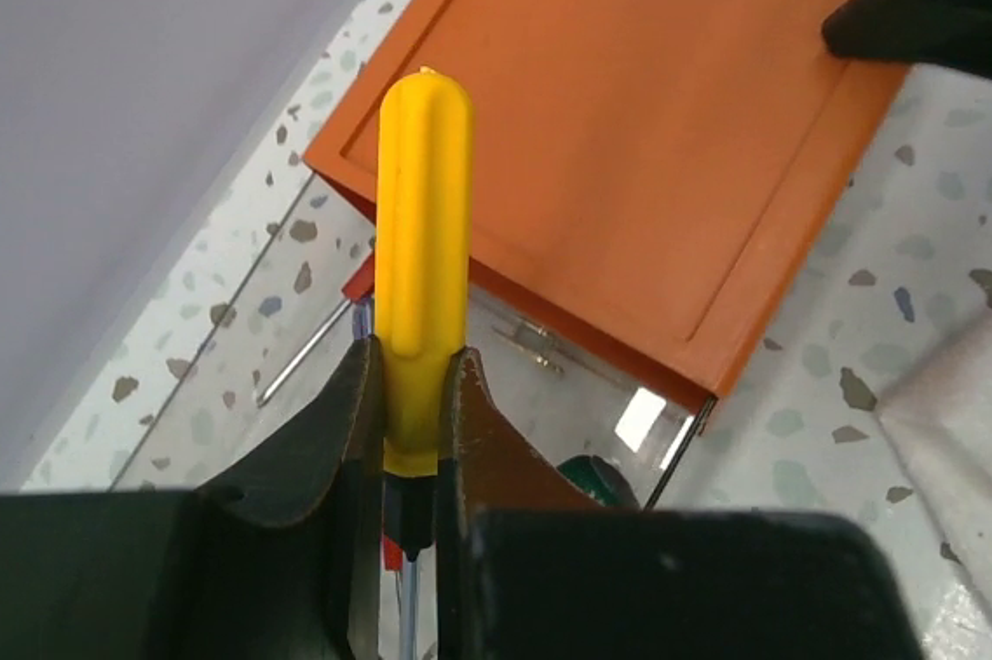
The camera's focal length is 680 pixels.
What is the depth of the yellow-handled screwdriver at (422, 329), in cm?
13.6
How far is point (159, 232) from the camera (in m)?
0.450
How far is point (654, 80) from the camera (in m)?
0.218
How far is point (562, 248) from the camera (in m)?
0.209
